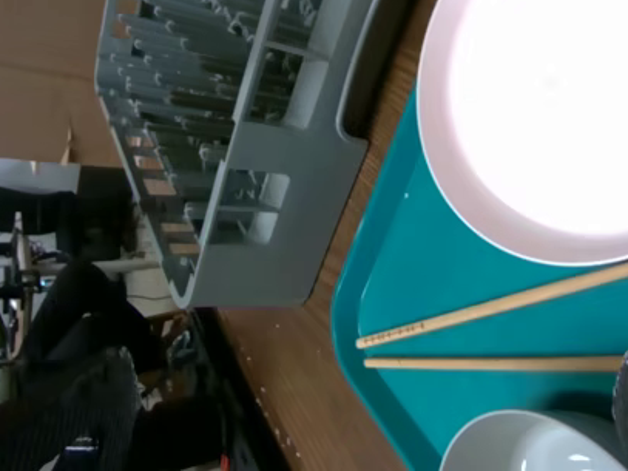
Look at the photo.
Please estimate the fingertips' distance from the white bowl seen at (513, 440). approx. 6.7 in
